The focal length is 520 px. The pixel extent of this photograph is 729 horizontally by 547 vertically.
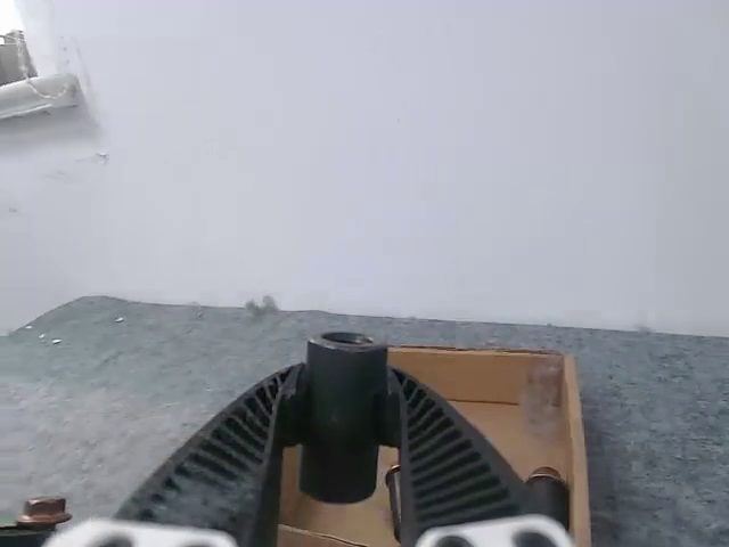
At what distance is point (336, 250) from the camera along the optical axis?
533 millimetres

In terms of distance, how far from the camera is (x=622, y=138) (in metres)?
0.392

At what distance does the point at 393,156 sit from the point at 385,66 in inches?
2.99

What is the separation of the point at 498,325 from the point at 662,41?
251mm

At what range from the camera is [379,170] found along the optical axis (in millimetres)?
477

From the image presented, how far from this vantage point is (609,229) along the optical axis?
423 mm

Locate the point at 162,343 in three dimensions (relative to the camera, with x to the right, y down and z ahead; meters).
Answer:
(-0.206, 0.077, 0.540)

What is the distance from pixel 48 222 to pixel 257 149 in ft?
1.144

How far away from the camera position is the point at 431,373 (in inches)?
14.30

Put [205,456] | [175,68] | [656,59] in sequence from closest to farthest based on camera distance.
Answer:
[205,456] < [656,59] < [175,68]

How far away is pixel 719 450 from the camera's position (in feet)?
0.943

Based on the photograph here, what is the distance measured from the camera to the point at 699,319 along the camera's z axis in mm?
427

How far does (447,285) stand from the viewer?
1.638ft

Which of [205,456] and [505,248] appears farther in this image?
[505,248]

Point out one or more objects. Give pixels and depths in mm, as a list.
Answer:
- black sleeve (343,415): 113 mm

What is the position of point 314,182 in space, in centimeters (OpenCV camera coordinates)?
(-4.4, -8.7, 51.0)

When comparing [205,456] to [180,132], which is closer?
[205,456]

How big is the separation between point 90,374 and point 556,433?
430 mm
